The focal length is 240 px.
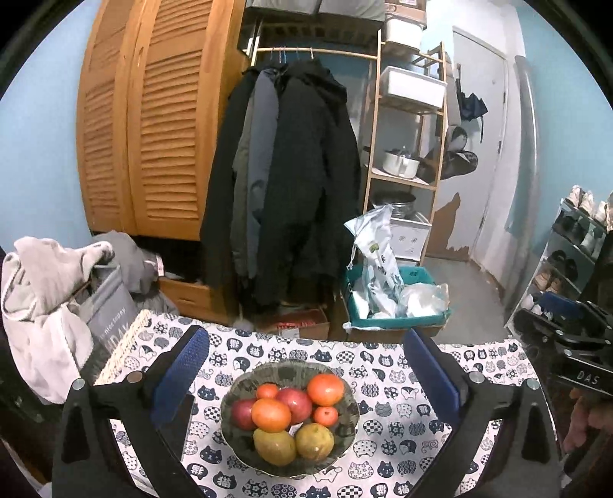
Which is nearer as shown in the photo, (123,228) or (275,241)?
(275,241)

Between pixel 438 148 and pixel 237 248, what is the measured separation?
85.7 cm

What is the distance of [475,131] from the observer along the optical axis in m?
1.250

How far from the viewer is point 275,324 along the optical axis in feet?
3.021

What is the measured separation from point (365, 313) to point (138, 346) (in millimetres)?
654

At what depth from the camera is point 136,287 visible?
69.2cm

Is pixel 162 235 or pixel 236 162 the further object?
pixel 162 235

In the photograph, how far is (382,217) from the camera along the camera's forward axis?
73.7 centimetres

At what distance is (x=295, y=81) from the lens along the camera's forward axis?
52.7 centimetres

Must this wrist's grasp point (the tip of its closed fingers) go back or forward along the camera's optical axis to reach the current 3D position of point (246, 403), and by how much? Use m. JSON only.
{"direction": "forward", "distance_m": 0.210}

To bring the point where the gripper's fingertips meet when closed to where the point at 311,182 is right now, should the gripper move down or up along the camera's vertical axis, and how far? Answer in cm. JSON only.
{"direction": "up", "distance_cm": 24.2}

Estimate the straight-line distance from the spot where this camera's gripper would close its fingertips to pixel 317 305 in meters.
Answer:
0.851

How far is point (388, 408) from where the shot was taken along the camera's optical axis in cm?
38.4

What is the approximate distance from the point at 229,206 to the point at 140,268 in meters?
0.429

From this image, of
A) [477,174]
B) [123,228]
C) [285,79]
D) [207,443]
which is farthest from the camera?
[477,174]

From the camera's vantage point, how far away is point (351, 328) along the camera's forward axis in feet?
2.182

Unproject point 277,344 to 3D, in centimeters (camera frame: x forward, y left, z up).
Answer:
(51.4, 6.2, -19.7)

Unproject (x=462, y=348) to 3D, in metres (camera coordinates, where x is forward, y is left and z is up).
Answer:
(0.499, -0.427, -0.244)

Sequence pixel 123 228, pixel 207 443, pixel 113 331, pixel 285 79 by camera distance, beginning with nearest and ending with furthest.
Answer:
pixel 207 443 → pixel 113 331 → pixel 285 79 → pixel 123 228

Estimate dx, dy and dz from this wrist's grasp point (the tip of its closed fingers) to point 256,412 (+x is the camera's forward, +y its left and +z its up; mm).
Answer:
(171, 75, -202)

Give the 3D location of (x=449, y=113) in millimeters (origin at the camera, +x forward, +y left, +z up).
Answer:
(699, -599, 601)

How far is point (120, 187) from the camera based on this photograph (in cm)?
67.9

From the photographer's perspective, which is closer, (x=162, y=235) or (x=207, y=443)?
(x=207, y=443)

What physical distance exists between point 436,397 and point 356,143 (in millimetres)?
1025

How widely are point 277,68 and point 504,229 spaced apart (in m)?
1.923

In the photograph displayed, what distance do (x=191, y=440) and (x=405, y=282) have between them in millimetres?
887

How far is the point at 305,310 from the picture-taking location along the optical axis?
962mm
